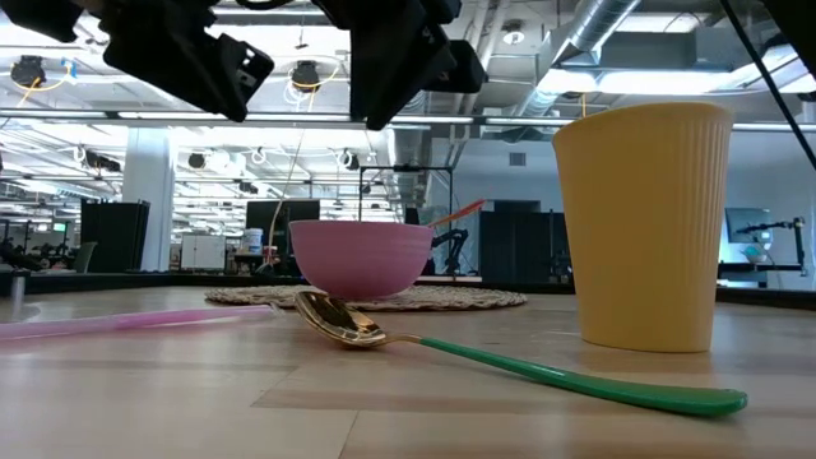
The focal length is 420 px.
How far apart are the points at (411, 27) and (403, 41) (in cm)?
0.9
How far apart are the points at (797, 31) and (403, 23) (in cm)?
35.9
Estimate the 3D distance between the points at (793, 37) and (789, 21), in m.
0.015
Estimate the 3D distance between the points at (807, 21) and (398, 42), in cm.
36.0
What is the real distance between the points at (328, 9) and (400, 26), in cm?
10.7
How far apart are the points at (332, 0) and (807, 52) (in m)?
0.407
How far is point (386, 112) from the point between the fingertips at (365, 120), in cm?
1.6
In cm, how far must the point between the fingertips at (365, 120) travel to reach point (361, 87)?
2.1
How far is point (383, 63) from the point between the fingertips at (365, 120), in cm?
3.8
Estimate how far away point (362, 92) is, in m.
0.260
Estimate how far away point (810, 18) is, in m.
0.345
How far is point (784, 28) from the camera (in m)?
0.363
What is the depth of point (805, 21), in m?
0.349
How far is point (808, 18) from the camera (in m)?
0.346
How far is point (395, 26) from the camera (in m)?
0.245
